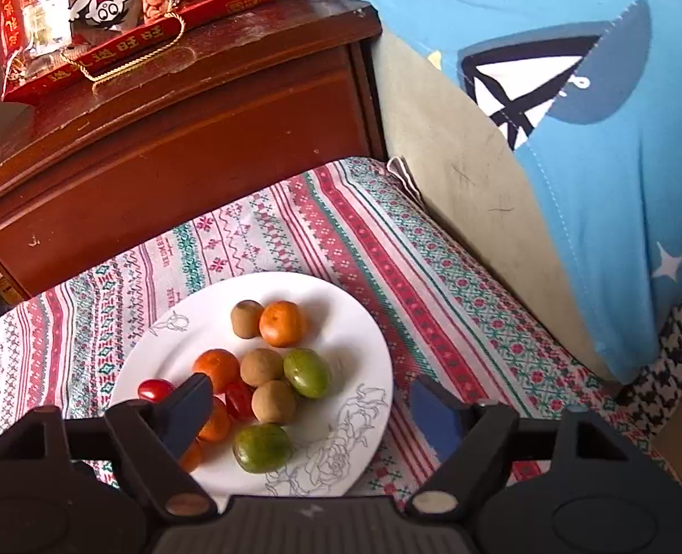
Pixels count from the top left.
**Question:** Under 0.2m from the camera, the blue cushion at pixel (569, 90)?
**Answer:** yes

**Question:** quick check: the green fruit at pixel (261, 447) or the plate at pixel (345, 320) closer to cam?
**Answer:** the green fruit

**Question:** depth of the surface at (465, 43)
(in m)
**Answer:** 0.21m

**Question:** how about the surface at (43, 197), is it farther than 0.2m from the camera
**Answer:** yes

**Question:** Which is nearest the camera out of the surface at (504, 260) and the surface at (589, 161)?
**Answer:** the surface at (589, 161)

**Question:** The surface at (599, 122) — depth in m?
**Answer:** 0.14m

**Question:** Okay, the surface at (21, 52) versus the surface at (136, 438): which one's closer to the camera?
**Answer:** the surface at (136, 438)

